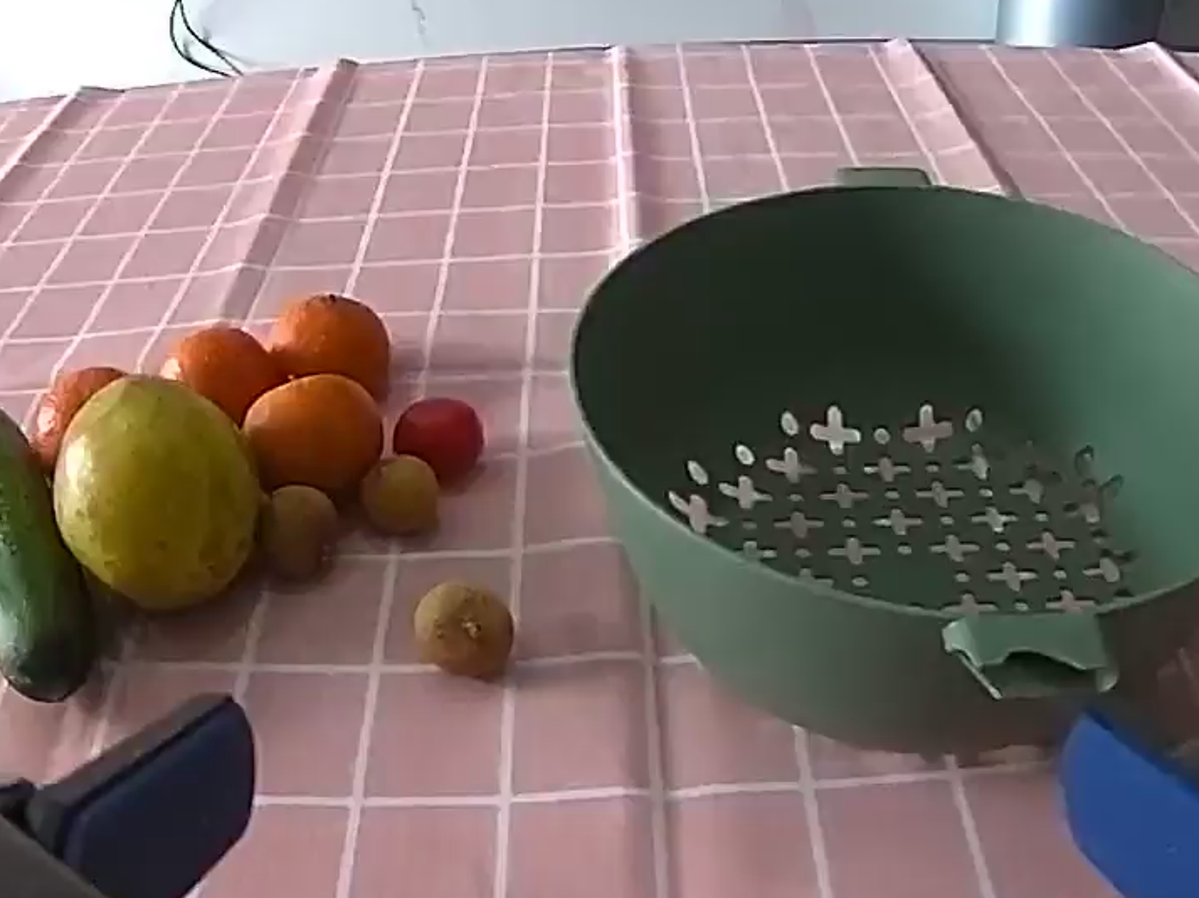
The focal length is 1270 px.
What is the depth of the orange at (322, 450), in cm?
40.3
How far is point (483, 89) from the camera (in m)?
0.70
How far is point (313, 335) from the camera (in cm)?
43.4
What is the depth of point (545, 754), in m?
0.32
